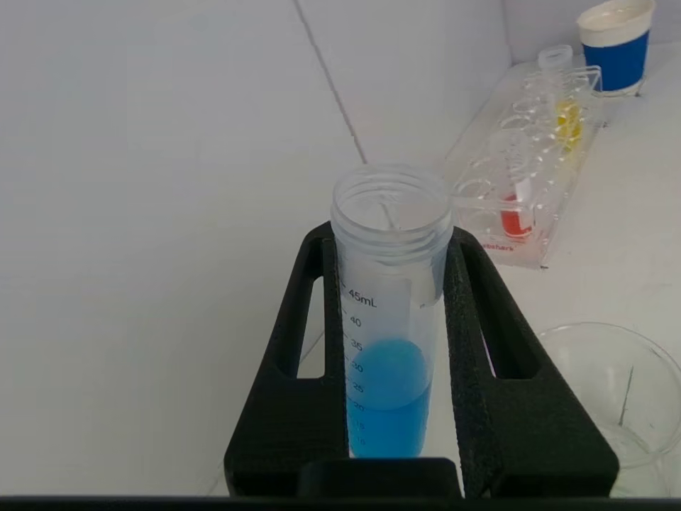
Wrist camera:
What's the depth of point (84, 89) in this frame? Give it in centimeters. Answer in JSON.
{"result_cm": 27}
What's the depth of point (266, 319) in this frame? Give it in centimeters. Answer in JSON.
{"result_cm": 41}
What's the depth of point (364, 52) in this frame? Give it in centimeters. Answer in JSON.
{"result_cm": 43}
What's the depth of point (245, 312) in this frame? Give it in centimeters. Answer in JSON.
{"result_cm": 39}
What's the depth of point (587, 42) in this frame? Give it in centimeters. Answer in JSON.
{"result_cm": 52}
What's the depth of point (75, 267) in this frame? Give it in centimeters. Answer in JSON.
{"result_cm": 28}
